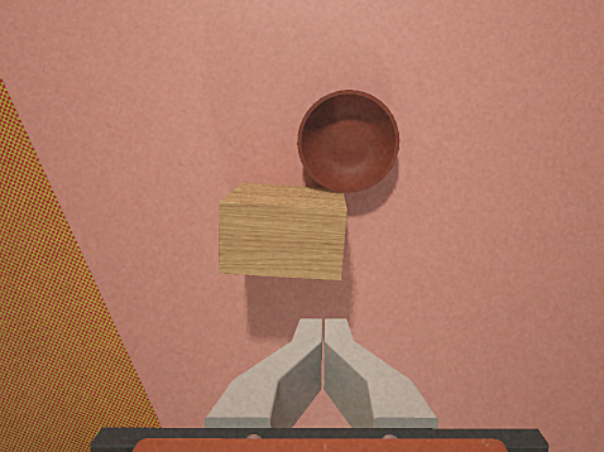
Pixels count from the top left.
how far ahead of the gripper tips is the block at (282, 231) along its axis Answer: 9.1cm
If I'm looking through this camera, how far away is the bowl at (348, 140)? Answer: 29.1cm
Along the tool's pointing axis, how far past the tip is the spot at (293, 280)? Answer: 16.1cm
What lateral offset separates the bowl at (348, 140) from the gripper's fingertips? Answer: right 1.9cm
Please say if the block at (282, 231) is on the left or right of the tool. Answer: left
